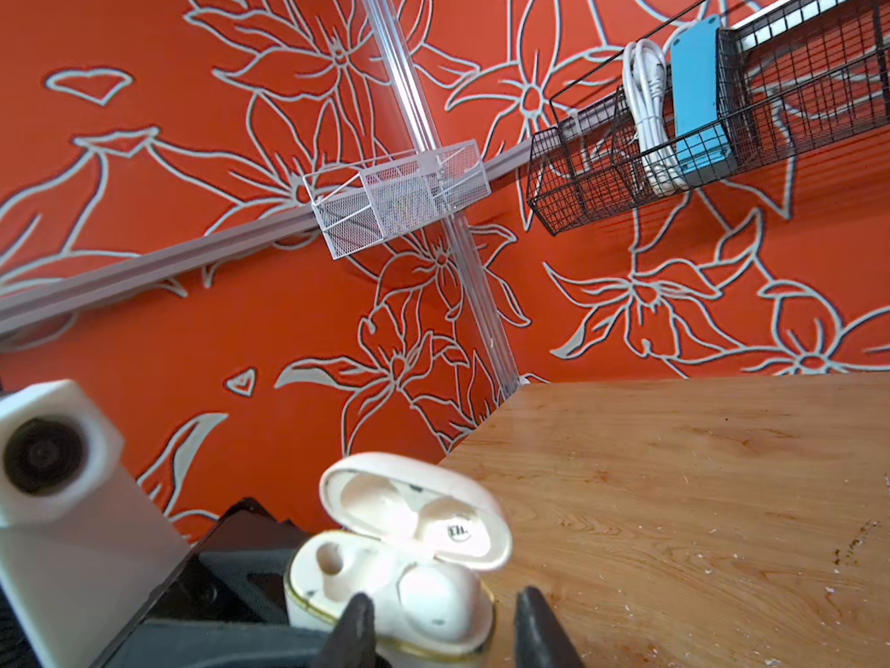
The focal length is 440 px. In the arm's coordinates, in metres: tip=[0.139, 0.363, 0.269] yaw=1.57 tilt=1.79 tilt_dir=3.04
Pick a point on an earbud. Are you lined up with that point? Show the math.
Earbud: pixel (440, 590)
Going straight down, the gripper lands at: (447, 626)
Error right in the image: about 0.000 m
Error up in the image: about 0.005 m
Image right, in the arm's axes = (cos(yaw), sin(yaw)) = (cos(1.57), sin(1.57)) = (0.001, 1.000)
Image up, in the arm's axes = (-sin(yaw), cos(yaw)) = (-1.000, 0.001)
Move = error right * image right + error up * image up = 0.000 * (0.001, 1.000) + 0.005 * (-1.000, 0.001) = (-0.005, 0.000) m
Target = tip + move = (0.139, 0.363) + (-0.005, 0.000) = (0.134, 0.363) m
Distance to move = sqrt((-0.005)^2 + 0.000^2) = 0.005 m
Lined up (within 0.02 m)? 0.005 < 0.02, so yes
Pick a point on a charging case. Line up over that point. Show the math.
Charging case: pixel (418, 512)
Going straight down, the gripper lands at: (447, 626)
Error right in the image: about -0.004 m
Error up in the image: about 0.029 m
Image right, in the arm's axes = (cos(yaw), sin(yaw)) = (cos(1.57), sin(1.57)) = (0.001, 1.000)
Image up, in the arm's axes = (-sin(yaw), cos(yaw)) = (-1.000, 0.001)
Move = error right * image right + error up * image up = -0.004 * (0.001, 1.000) + 0.029 * (-1.000, 0.001) = (-0.029, -0.004) m
Target = tip + move = (0.139, 0.363) + (-0.029, -0.004) = (0.110, 0.359) m
Distance to move = sqrt((-0.029)^2 + (-0.004)^2) = 0.029 m
Lined up to begin with (within 0.02 m)? 0.029 >= 0.02, so no
